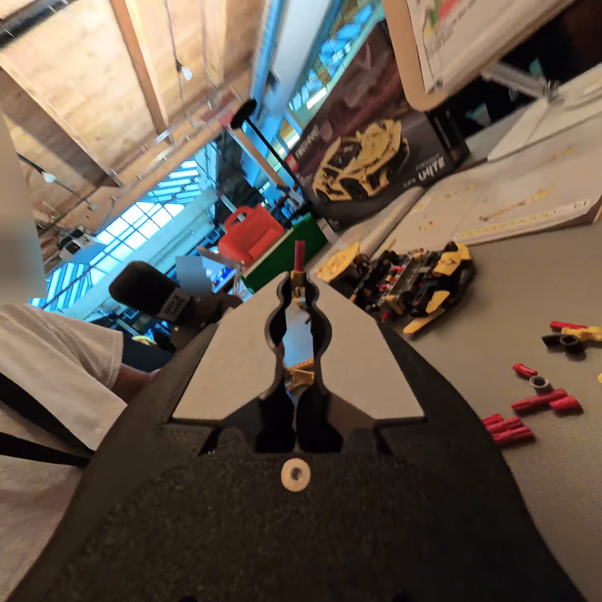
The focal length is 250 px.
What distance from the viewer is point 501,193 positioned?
294mm

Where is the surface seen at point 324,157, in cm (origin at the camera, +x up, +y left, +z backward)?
(35.2, -5.8, -62.1)

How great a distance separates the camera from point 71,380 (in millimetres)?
317

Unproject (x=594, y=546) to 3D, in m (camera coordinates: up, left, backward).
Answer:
(-0.087, -0.104, -0.089)

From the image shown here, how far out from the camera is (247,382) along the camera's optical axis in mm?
73

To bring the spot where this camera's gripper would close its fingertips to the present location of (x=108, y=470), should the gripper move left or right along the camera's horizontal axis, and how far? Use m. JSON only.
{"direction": "left", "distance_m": 0.040}

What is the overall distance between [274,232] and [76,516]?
1340 mm

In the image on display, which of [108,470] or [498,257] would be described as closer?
[108,470]

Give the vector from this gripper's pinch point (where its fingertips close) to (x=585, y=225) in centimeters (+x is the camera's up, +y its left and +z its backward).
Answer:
(4.1, -21.2, -3.5)

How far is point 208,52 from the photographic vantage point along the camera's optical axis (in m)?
4.040

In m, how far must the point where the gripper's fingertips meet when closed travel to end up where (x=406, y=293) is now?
0.136

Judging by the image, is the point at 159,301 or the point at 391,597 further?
the point at 159,301

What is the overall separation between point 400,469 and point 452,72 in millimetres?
452

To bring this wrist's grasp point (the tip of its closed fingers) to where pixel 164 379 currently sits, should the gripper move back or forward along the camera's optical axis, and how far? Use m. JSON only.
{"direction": "back", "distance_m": 0.078}

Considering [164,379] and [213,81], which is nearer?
[164,379]

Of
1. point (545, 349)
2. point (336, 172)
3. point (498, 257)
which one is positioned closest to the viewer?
point (545, 349)

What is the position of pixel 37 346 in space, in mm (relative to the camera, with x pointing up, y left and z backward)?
(-58, 337, -322)

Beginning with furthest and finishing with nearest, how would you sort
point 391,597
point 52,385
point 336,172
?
point 336,172, point 52,385, point 391,597

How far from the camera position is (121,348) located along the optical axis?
46.3 centimetres

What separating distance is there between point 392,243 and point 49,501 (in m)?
0.479

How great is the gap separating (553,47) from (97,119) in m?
4.809

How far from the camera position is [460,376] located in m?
0.170

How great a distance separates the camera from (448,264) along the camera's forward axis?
218mm

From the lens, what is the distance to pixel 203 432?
0.200ft

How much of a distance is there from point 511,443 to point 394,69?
537 mm

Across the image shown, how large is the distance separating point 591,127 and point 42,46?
418.0cm

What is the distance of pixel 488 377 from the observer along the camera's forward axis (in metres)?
0.157
